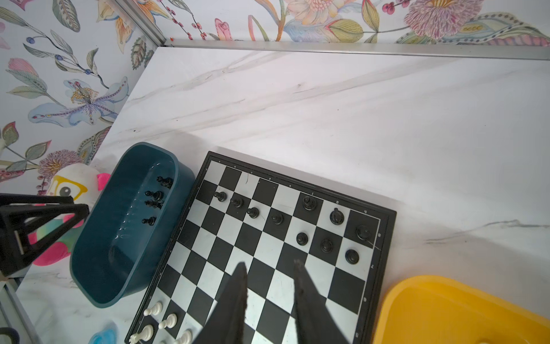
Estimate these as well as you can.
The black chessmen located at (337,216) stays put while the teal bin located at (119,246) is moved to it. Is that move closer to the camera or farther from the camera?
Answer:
Closer.
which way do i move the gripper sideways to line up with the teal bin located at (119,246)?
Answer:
Left.
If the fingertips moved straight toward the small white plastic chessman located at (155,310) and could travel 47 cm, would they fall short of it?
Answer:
No.
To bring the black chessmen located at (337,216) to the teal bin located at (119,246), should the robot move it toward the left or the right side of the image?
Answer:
Left.
